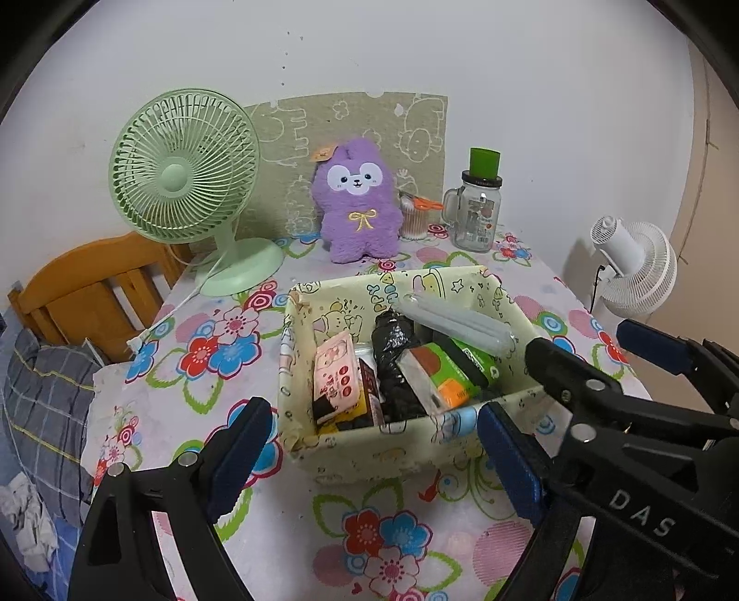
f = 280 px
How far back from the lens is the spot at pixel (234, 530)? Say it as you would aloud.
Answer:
seventeen centimetres
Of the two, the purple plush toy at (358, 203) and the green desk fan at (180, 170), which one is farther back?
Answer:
the purple plush toy
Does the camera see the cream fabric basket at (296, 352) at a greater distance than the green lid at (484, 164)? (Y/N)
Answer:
N
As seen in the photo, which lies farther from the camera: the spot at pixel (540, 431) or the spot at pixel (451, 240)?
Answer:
the spot at pixel (451, 240)
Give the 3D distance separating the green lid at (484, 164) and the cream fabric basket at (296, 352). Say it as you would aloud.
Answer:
forty-one centimetres
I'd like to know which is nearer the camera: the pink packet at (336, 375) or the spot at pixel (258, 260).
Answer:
the pink packet at (336, 375)
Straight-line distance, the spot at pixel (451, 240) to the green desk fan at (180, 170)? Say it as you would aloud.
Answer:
forty-seven centimetres
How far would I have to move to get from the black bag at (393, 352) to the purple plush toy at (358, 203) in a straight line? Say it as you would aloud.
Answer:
twenty-nine centimetres
